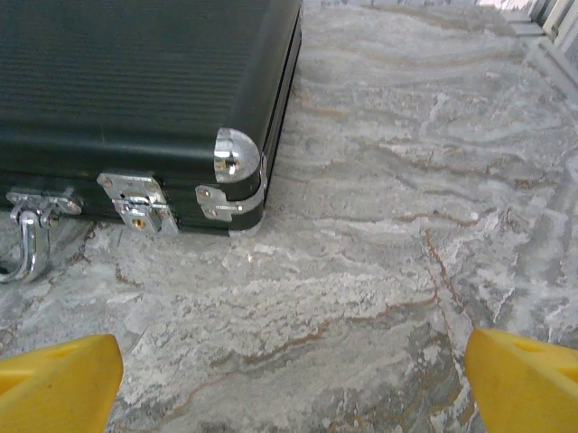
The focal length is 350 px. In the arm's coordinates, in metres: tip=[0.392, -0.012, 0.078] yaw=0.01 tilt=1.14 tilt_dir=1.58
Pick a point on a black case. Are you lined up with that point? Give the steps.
Black case: at (135, 81)
Spot straight below the gripper: (295, 402)
Gap right in the picture ≈ -0.072 m
Gap up in the picture ≈ 0.121 m
Picture right, in the arm's axes = (cos(yaw), sin(yaw)) = (cos(0.01), sin(0.01)) = (1.000, 0.010)
Picture up, in the arm's axes = (-sin(yaw), cos(yaw)) = (-0.010, 1.000)
Move = gap right * picture right + gap up * picture up = -0.072 * (1.000, 0.010) + 0.121 * (-0.010, 1.000) = (-0.073, 0.120) m
New position = tip + move = (0.392, -0.012) + (-0.073, 0.120) = (0.319, 0.108) m
Length of the move = sqrt((-0.073)^2 + 0.120^2) = 0.140 m
Lined up (within 0.02 m)? 0.140 >= 0.02, so no
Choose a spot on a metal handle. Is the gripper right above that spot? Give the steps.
Metal handle: at (23, 244)
Spot straight below the gripper: (295, 402)
Gap right in the picture ≈ -0.124 m
Gap up in the picture ≈ 0.062 m
Picture right, in the arm's axes = (cos(yaw), sin(yaw)) = (cos(0.01), sin(0.01)) = (1.000, 0.010)
Picture up, in the arm's axes = (-sin(yaw), cos(yaw)) = (-0.010, 1.000)
Move = gap right * picture right + gap up * picture up = -0.124 * (1.000, 0.010) + 0.062 * (-0.010, 1.000) = (-0.125, 0.061) m
New position = tip + move = (0.392, -0.012) + (-0.125, 0.061) = (0.267, 0.049) m
Length of the move = sqrt((-0.125)^2 + 0.061^2) = 0.139 m
Lined up (within 0.02 m)? 0.139 >= 0.02, so no
